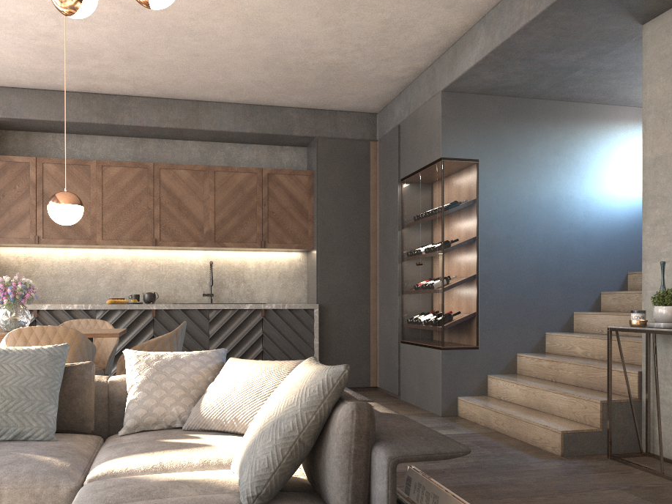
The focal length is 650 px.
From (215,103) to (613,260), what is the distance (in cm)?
420

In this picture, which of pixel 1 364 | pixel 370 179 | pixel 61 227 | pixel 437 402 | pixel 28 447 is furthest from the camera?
pixel 370 179

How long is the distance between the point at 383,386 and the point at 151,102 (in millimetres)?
3781

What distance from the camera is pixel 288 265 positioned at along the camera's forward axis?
740 centimetres

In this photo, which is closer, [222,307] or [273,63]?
[273,63]

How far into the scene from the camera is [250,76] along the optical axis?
241 inches

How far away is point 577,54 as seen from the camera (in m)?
4.82

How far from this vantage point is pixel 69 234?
21.4 ft

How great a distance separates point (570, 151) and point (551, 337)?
65.7 inches

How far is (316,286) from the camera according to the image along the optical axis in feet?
22.9

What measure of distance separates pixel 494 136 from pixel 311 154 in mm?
2304

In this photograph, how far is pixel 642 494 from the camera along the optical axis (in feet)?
10.5

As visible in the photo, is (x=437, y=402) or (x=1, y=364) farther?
(x=437, y=402)

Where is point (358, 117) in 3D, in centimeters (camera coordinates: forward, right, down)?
(723, 24, -146)

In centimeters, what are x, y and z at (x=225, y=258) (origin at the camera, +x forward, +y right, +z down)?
(723, -124, 7)

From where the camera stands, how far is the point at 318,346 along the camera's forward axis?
6.90m

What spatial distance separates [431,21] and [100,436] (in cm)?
372

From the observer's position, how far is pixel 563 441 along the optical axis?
3.99 metres

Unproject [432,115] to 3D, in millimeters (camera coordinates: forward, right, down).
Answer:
(5781, 840, -1186)

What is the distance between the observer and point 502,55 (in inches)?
190

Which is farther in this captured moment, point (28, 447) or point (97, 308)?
point (97, 308)

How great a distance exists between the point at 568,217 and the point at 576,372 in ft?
5.30

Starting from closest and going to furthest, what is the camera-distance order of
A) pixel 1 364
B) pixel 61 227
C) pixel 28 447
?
1. pixel 28 447
2. pixel 1 364
3. pixel 61 227
